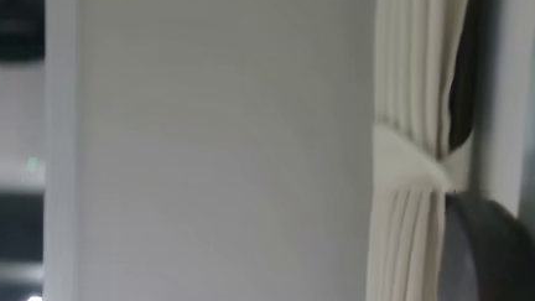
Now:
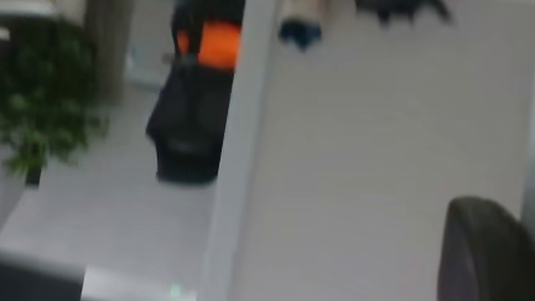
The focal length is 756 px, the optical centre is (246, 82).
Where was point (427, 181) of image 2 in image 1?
[251, 38]
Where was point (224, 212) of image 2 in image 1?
[55, 95]
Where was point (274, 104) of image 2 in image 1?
out of view
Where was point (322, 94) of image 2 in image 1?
out of view
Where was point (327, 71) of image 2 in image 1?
out of view
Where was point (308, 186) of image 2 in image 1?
[137, 58]
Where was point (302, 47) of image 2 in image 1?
out of view
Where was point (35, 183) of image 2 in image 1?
out of view
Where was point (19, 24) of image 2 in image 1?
out of view
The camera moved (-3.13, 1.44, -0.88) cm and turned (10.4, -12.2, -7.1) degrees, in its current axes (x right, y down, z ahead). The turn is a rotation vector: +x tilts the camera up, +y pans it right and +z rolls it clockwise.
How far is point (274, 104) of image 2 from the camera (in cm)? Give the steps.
In image 1: out of view, so can't triangulate
Depth ≈ 165.8 cm
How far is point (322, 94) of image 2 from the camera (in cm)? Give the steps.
In image 1: out of view, so can't triangulate
Depth ≈ 162.0 cm
